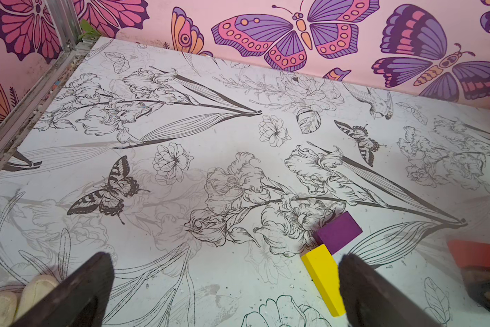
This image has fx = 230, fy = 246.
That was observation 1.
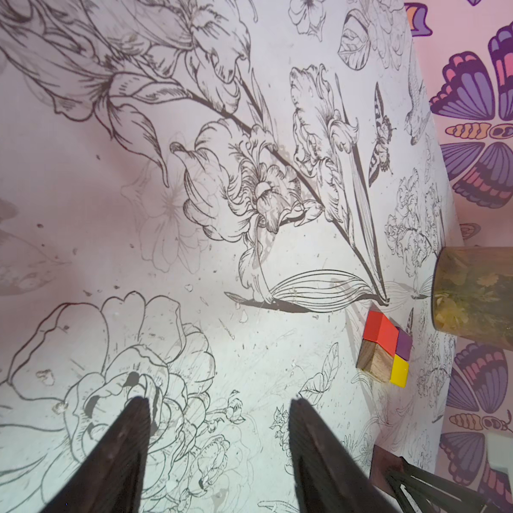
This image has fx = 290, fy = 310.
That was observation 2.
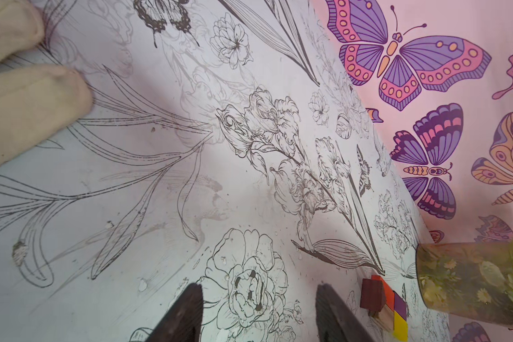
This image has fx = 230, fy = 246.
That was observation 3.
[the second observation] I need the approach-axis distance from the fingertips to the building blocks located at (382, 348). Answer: 169 millimetres
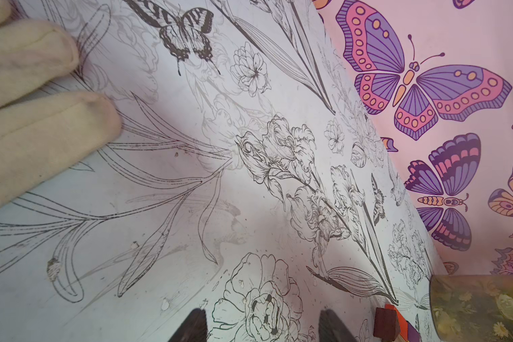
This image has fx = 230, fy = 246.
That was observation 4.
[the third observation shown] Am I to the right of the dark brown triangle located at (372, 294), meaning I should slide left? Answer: no
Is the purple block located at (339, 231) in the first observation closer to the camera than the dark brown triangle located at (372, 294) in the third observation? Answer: yes
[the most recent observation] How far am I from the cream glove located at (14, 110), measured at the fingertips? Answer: 161 millimetres
